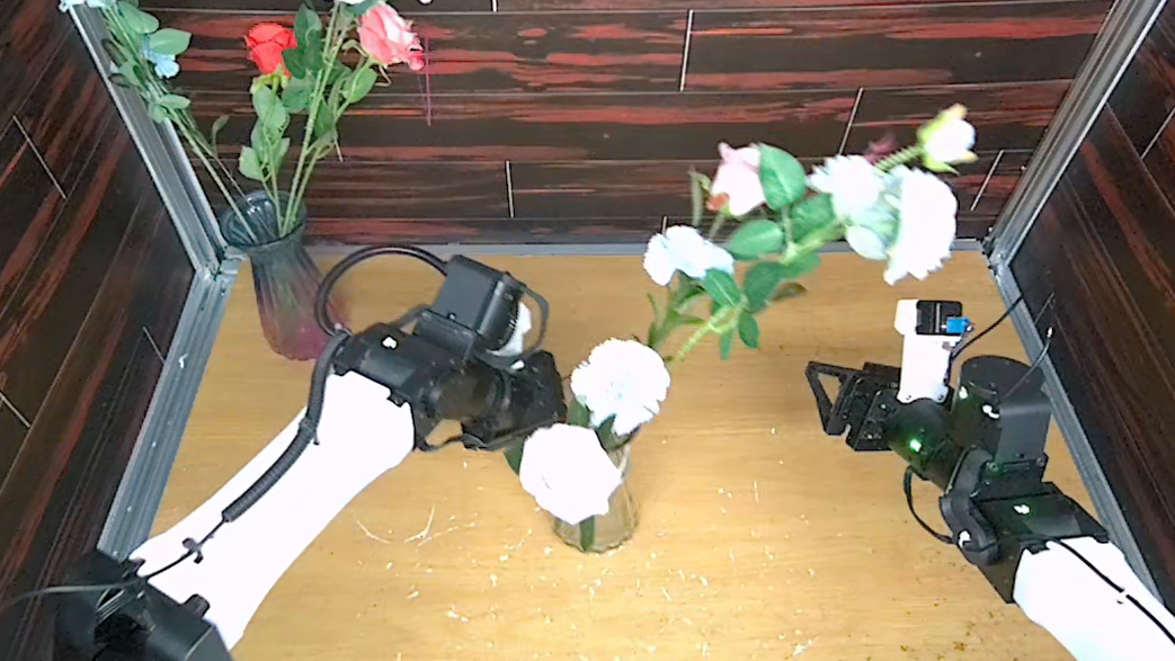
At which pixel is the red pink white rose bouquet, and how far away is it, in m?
(350, 26), 0.859 m
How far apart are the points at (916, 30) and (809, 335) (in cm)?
40.0
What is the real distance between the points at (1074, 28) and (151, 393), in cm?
124.9
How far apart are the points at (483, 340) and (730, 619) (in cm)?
45.8
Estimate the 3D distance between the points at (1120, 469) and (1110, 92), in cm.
46.3
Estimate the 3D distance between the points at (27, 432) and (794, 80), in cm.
95.7
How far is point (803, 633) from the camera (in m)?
0.877
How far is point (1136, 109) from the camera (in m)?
0.997
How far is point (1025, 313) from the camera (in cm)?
121.2
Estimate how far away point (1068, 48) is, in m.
1.009
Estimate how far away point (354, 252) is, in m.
0.757
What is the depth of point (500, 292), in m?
0.645
